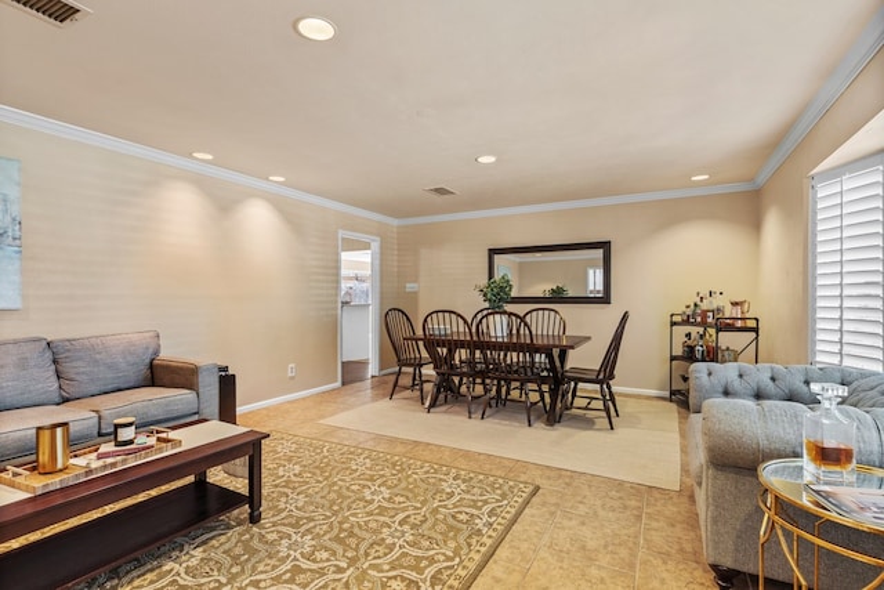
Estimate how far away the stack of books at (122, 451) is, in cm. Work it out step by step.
Endpoints: (96, 454), (155, 440)
Physical span ~ 26.5 cm
Span in the image = sqrt((155 - 96)**2 + (454 - 440)**2) = 61 px
Focal length ~ 430 px
Distance = focal length * physical span / span in the image = 430 * 26.5 / 61 = 186.8 cm
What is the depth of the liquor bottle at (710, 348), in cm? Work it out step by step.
Endpoints: (709, 331), (710, 361)
Physical span ~ 30.1 cm
Span in the image = sqrt((710 - 709)**2 + (361 - 331)**2) = 30 px
Distance = focal length * physical span / span in the image = 430 * 30.1 / 30 = 431.4 cm
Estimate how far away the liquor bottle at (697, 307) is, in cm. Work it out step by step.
Endpoints: (698, 291), (695, 323)
Physical span ~ 33.8 cm
Span in the image = sqrt((698 - 695)**2 + (323 - 291)**2) = 32 px
Distance = focal length * physical span / span in the image = 430 * 33.8 / 32 = 454.2 cm
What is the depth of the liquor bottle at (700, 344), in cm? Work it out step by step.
Endpoints: (701, 331), (698, 361)
Physical span ~ 30.6 cm
Span in the image = sqrt((701 - 698)**2 + (361 - 331)**2) = 30 px
Distance = focal length * physical span / span in the image = 430 * 30.6 / 30 = 438.6 cm
